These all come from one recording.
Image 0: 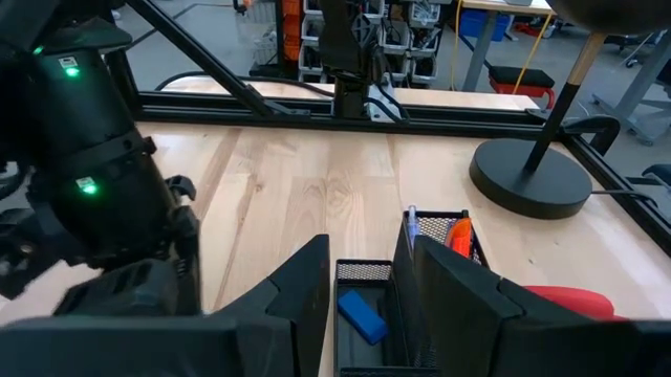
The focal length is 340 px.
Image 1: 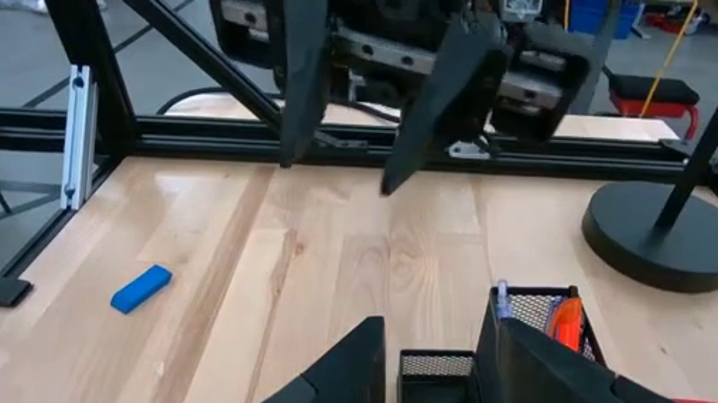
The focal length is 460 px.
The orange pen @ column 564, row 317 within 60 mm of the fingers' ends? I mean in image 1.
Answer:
No
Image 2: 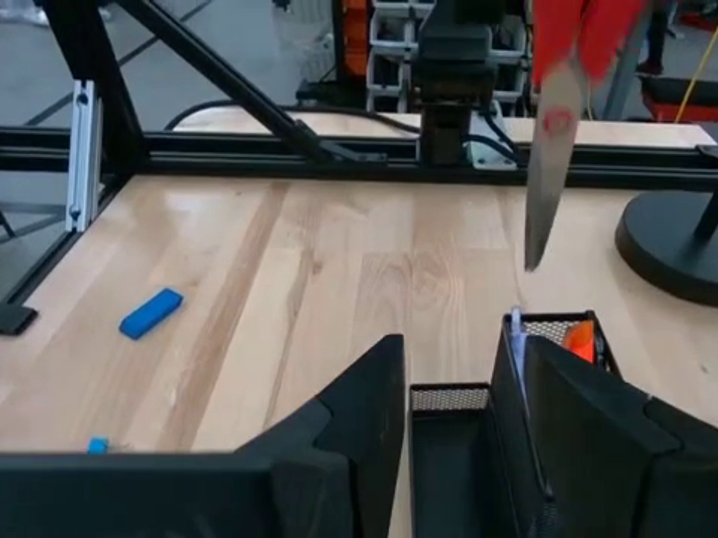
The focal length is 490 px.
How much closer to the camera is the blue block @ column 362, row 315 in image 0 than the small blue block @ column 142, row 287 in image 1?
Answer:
86 mm
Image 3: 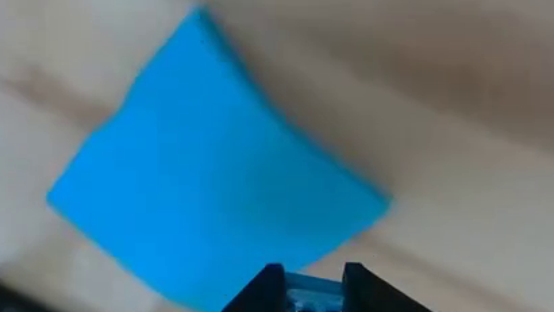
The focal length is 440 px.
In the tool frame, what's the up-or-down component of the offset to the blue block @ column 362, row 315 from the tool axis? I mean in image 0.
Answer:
153 mm down
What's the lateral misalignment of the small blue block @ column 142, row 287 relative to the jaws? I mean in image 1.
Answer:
225 mm left
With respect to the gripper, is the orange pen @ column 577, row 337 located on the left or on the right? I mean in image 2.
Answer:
Right
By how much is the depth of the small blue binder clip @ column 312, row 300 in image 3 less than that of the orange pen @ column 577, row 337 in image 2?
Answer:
159 mm
